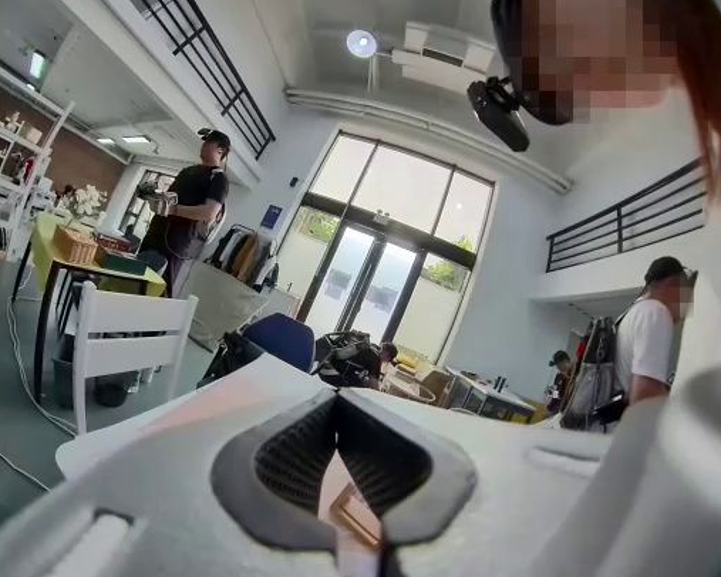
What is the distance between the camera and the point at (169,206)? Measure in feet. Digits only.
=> 3.2
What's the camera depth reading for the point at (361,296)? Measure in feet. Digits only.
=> 12.6
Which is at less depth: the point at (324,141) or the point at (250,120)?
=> point at (250,120)
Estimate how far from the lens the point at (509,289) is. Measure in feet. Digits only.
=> 11.3
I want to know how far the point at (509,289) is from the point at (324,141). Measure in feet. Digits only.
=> 14.9
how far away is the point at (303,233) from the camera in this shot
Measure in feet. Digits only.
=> 13.0
